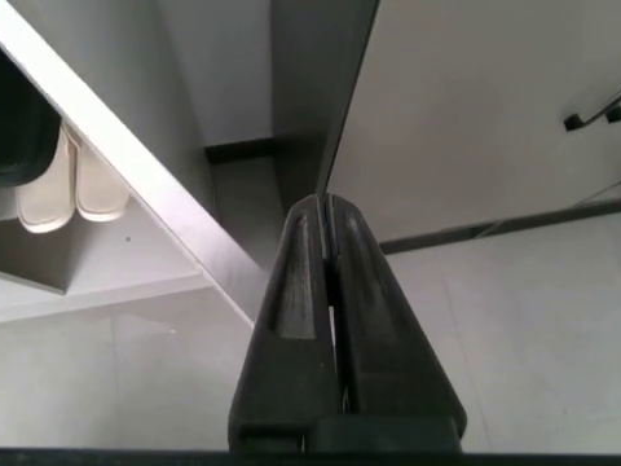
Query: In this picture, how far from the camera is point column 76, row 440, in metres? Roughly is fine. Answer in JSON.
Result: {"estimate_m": 0.85}
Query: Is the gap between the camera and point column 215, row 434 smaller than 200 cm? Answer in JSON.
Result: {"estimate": true}
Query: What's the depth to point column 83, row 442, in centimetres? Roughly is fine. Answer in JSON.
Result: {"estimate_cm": 84}
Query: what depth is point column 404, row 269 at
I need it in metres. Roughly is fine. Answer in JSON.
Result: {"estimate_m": 0.98}
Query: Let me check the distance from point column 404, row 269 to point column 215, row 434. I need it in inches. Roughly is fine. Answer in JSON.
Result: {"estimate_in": 21}
